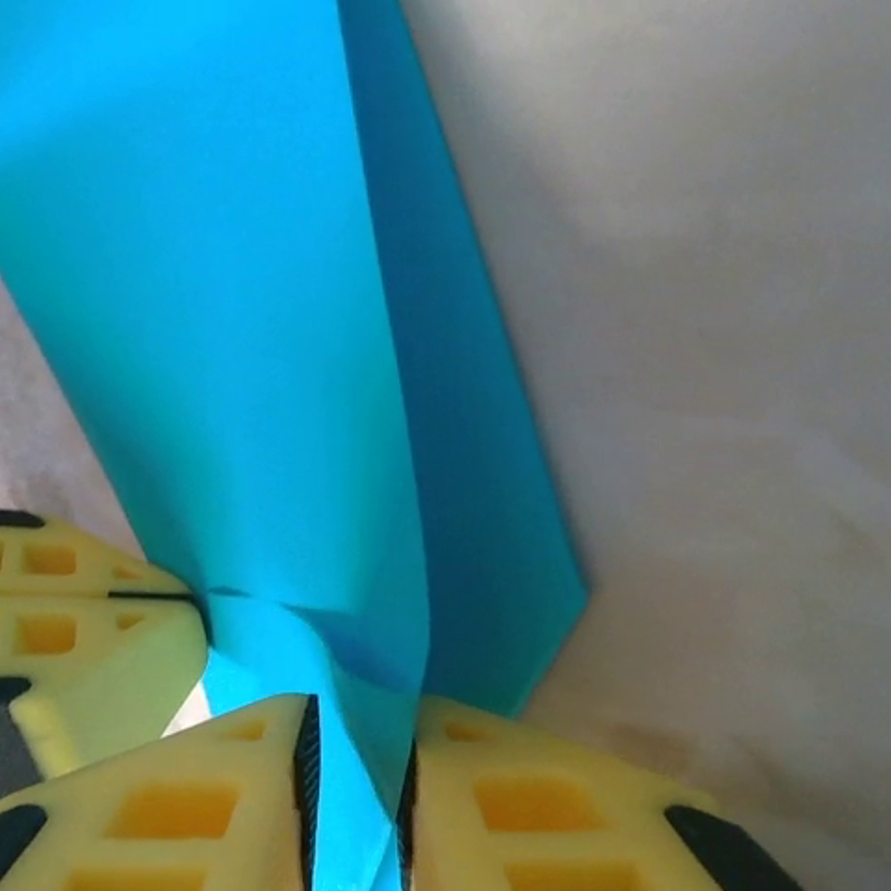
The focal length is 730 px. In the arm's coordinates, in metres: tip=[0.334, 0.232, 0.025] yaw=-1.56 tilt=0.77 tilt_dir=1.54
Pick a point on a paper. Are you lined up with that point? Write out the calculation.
Paper: pixel (242, 353)
Where the gripper would land if lowered vertically: (386, 707)
Gap right in the picture ~ -0.033 m
Gap up in the picture ~ 0.040 m
Picture right, in the arm's axes = (cos(yaw), sin(yaw)) = (cos(-1.56), sin(-1.56)) = (0.011, -1.000)
Picture up, in the arm's axes = (-sin(yaw), cos(yaw)) = (1.000, 0.011)
Move = gap right * picture right + gap up * picture up = -0.033 * (0.011, -1.000) + 0.040 * (1.000, 0.011) = (0.040, 0.033) m
Target = tip + move = (0.334, 0.232) + (0.040, 0.033) = (0.374, 0.265) m
Length of the move = sqrt(0.040**2 + 0.033**2) = 0.052 m
Lined up (within 0.02 m)? 0.052 >= 0.02, so no
